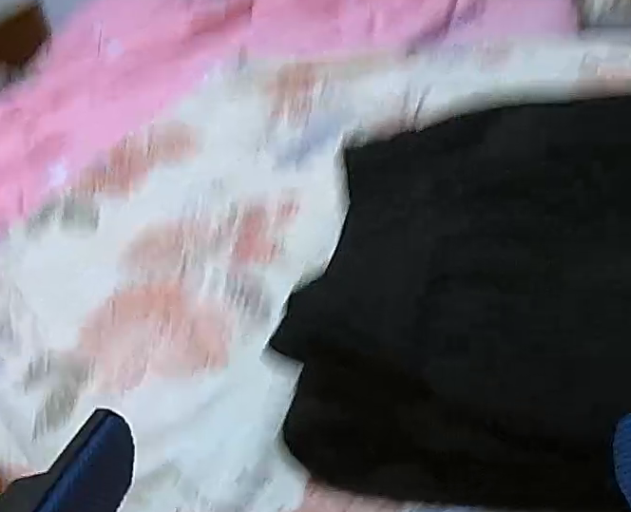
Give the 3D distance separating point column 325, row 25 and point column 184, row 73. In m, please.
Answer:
0.331 meters
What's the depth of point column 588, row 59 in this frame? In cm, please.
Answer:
50.6 centimeters
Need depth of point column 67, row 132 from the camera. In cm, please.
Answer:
93.9 centimeters
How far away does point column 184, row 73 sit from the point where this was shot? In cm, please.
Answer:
103.3 centimeters
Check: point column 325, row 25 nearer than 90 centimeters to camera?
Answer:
nope
